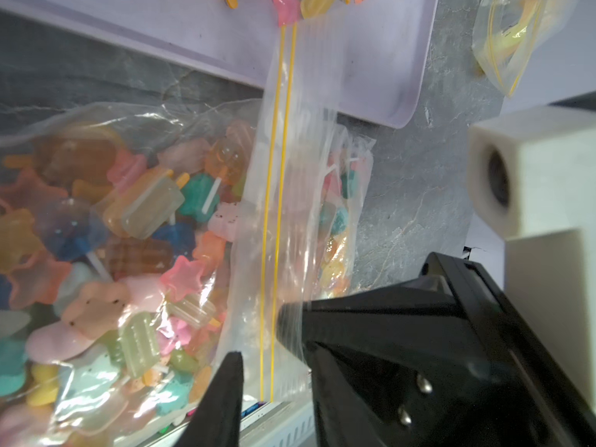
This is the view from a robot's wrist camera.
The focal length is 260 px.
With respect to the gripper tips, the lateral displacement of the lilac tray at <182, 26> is 4.0cm left.
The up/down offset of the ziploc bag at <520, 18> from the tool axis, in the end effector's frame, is 14.5cm up.
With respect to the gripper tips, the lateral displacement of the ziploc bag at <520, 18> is 28.3cm right.
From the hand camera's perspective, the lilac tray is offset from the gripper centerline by 10.8cm up.
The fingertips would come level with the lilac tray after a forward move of 7.9cm.
